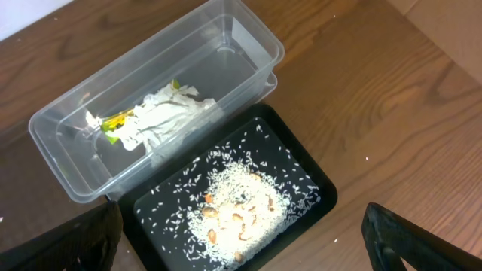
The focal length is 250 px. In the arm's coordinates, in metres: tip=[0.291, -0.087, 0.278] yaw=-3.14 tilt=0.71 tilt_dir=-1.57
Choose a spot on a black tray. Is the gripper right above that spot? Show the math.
Black tray: at (275, 147)
Spot straight below the gripper: (239, 210)
Offset right in the image ≈ 0.057 m
Offset up in the image ≈ 0.098 m
Image right, in the arm's axes = (cos(yaw), sin(yaw)) = (cos(-3.14), sin(-3.14)) = (-1.000, -0.002)
Image up, in the arm's axes = (-sin(yaw), cos(yaw)) = (0.002, -1.000)
Move = offset right × image right + offset up × image up = 0.057 × (-1.000, -0.002) + 0.098 × (0.002, -1.000) = (-0.057, -0.098) m
Goal = tip + move = (0.291, -0.087) + (-0.057, -0.098) = (0.234, -0.185) m
Distance to move = √((-0.057)² + (-0.098)²) = 0.113 m
Lined up (within 0.02 m)? 0.113 ≥ 0.02, so no
